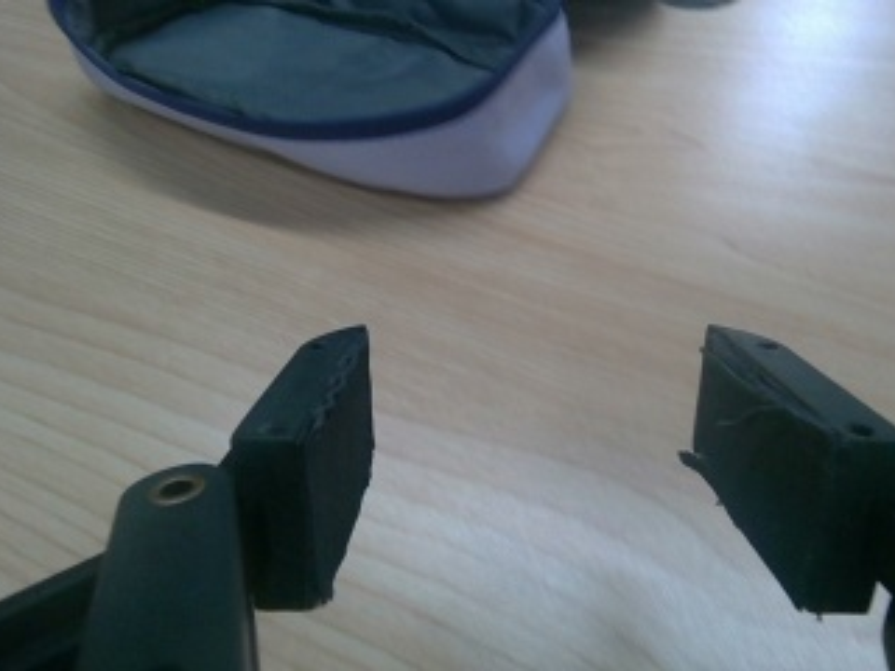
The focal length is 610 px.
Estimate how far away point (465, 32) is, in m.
0.279
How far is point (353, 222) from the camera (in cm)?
22.5
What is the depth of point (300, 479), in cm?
6.8
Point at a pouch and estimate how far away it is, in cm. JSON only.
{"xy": [404, 93], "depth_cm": 25.7}
